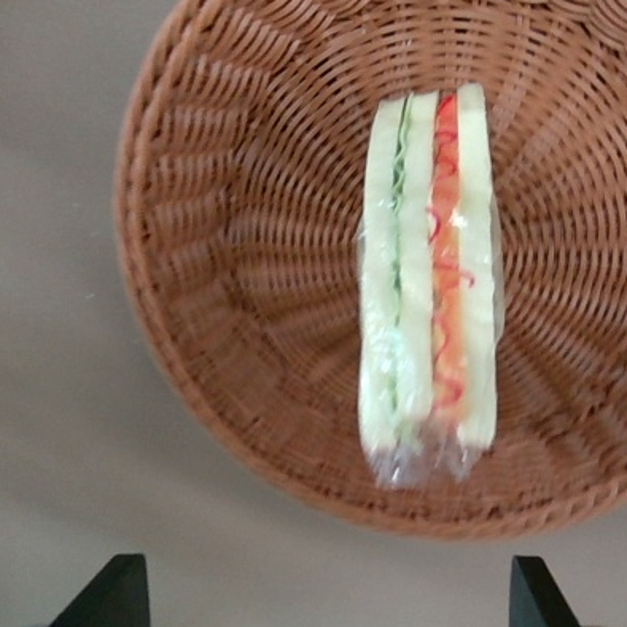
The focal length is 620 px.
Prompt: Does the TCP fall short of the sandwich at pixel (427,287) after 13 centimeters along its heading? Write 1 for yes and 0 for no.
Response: 0

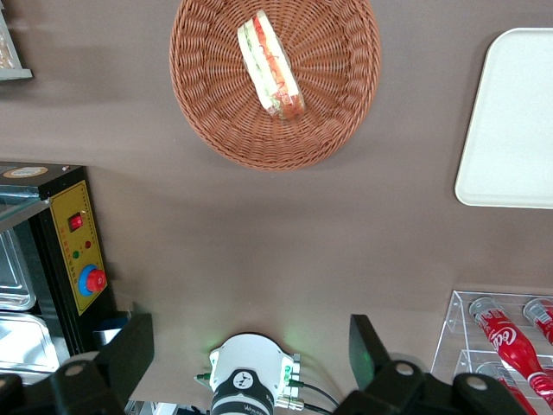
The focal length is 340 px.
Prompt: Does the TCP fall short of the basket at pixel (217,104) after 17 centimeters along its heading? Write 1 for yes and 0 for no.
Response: 1

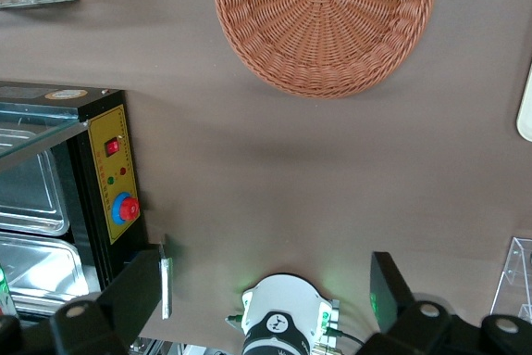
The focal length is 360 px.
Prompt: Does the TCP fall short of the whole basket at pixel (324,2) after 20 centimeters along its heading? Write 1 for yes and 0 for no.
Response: 1

